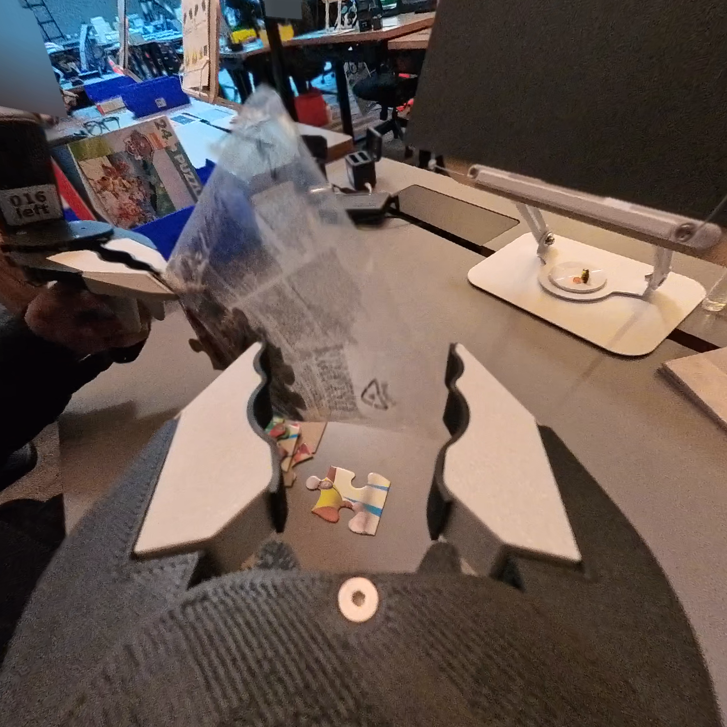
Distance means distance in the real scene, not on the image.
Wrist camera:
Question: How far does the spot at (28, 226) sit from the spot at (52, 518)?
Answer: 331 millimeters.

Question: Find the depth of the spot at (52, 518).
Answer: 383 millimeters.

Question: Which of these is closer to the viewer: the spot at (564, 549) or the spot at (114, 92)?
Answer: The spot at (564, 549).

Question: Report the depth value at the spot at (28, 226).
Answer: 275 millimeters.

Question: Depth estimate for the spot at (638, 146), please.
Answer: 255 millimeters.

